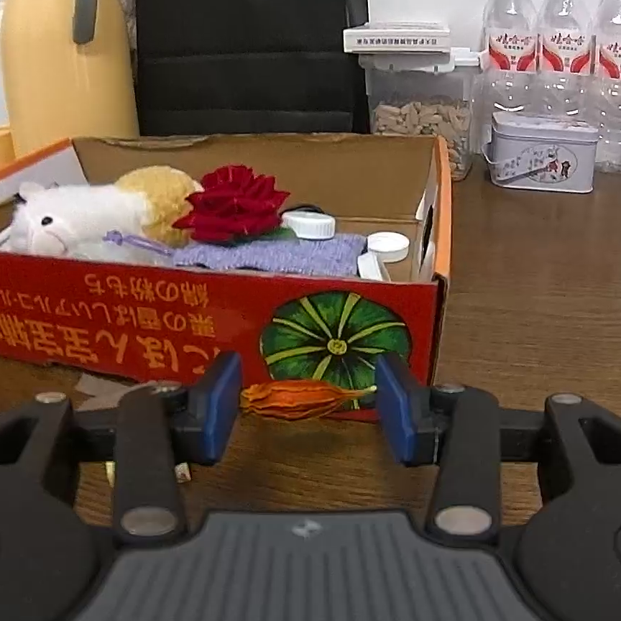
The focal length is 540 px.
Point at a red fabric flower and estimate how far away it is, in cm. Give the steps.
Location: (236, 208)
Edges: (192, 193), (279, 225)
Apparent size = sqrt((279 - 192)^2 + (225 - 193)^2) = 93 px
True size ≈ 5.0 cm
Distance = focal length * true size / apparent size = 540 * 5.0 / 93 = 29.0 cm
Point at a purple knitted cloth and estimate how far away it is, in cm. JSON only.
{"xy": [264, 254], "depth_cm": 25.4}
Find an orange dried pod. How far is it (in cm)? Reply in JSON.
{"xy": [301, 397], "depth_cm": 16.4}
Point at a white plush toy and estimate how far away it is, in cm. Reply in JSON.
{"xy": [71, 223], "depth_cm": 27.4}
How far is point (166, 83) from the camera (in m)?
0.582
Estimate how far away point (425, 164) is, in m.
0.392
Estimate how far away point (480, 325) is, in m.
0.282
